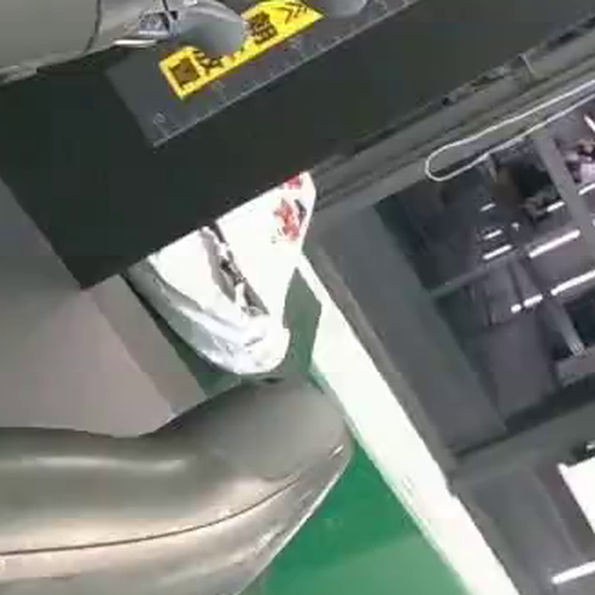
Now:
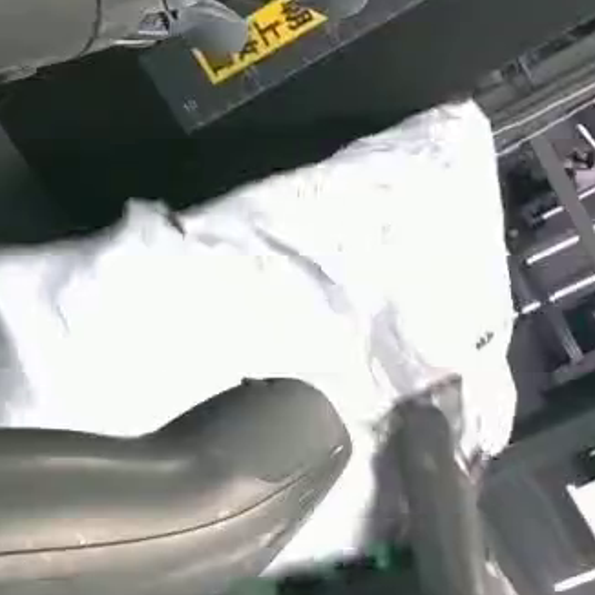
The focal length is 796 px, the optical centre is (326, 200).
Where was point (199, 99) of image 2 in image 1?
[167, 112]
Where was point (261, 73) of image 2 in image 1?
[228, 87]
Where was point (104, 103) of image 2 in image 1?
[74, 114]
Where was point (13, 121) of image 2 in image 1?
out of view
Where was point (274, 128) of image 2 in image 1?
[242, 141]
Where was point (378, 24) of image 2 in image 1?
[345, 39]
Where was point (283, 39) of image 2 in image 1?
[250, 53]
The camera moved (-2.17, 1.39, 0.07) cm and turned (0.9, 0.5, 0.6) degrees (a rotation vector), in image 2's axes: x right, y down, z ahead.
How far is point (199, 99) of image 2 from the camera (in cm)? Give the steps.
Match in image 1: (167, 112)
Lens distortion: small
With the camera's turn undone = (167, 112) rotated by (-0.9, -0.5, -0.6) degrees = (159, 126)
Shift in x = 159 - 199 = -40 px
Pixels from centre = 159 - 326 = -167 px
Depth = (focal length * move right - pixels from centre * move ahead) / shift = (796 * (-2.17) - (-167) * 0.07) / (-40) = (-1727.32 - (-11.69)) / (-40) = -1715.63 / (-40) = 42.9 cm
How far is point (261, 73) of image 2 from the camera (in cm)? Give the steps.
Match in image 1: (228, 87)
Lens distortion: small
With the camera's turn undone = (228, 87) rotated by (-0.9, -0.5, -0.6) degrees = (220, 101)
Shift in x = 220 - 261 = -41 px
Pixels from centre = 220 - 326 = -106 px
Depth = (focal length * move right - pixels from centre * move ahead) / shift = (796 * (-2.17) - (-106) * 0.07) / (-41) = (-1727.32 - (-7.42)) / (-41) = -1719.9 / (-41) = 41.9 cm
